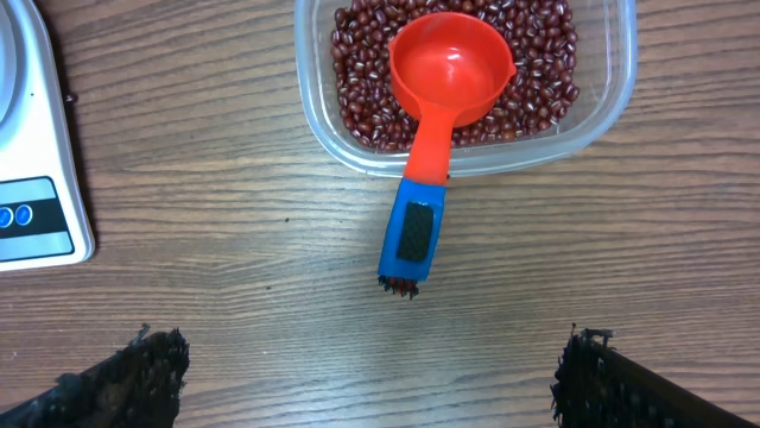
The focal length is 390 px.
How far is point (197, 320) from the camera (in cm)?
28.2
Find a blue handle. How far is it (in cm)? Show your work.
Pixel: (405, 259)
Endpoints: (402, 278), (423, 185)
Span in the image = sqrt((423 - 402)^2 + (278 - 185)^2) = 95 px
Real span ≈ 4.3 cm
Depth = focal length * real span / span in the image = 390 * 4.3 / 95 = 17.7 cm
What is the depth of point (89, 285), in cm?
28.4
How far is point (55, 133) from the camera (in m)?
0.253
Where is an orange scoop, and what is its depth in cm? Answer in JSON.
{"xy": [453, 64], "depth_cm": 22.6}
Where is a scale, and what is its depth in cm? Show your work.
Pixel: (45, 232)
Endpoints: (47, 31), (47, 265)
Span in the image = 265 - 31 = 234 px
Real span ≈ 15.9 cm
Depth = focal length * real span / span in the image = 390 * 15.9 / 234 = 26.5 cm
